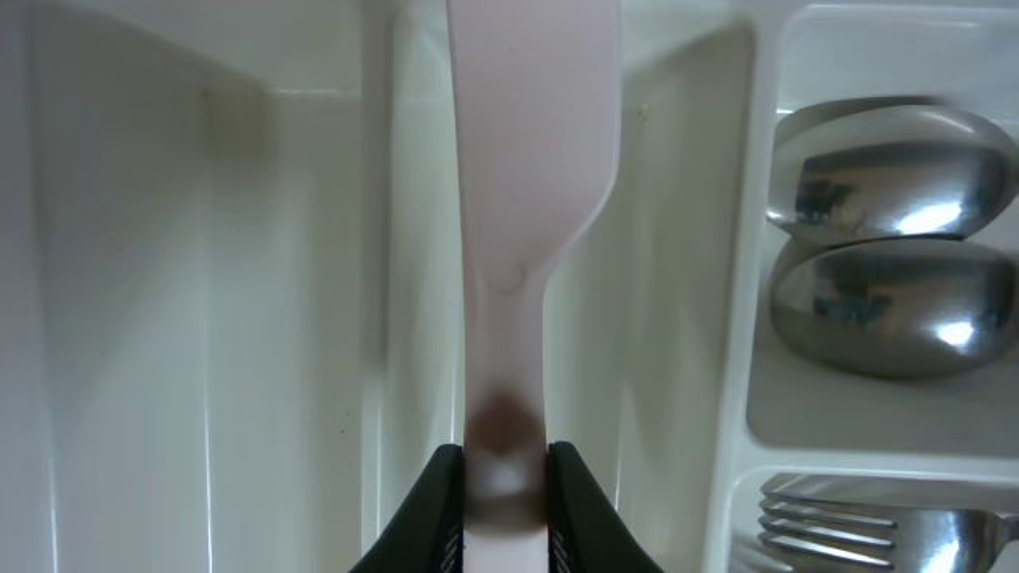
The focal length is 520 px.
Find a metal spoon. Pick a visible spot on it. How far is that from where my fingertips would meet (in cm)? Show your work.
Where the fingertips would meet: pixel (506, 470), depth: about 9.5 cm
Metal spoon: pixel (903, 169), depth: about 14.4 cm
Ahead = object depth - fingertip depth = 14.4 - 9.5 = 4.9 cm
Right of the fingertips: about 11.2 cm
Down from the fingertips: about -6.7 cm
Straight-line distance = sqrt(ahead^2 + right^2 + down^2) = sqrt(4.9^2 + 11.2^2 + (-6.7)^2) = 13.9 cm
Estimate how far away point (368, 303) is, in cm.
16.3
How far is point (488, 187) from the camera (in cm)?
7.6
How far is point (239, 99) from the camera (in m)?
0.158
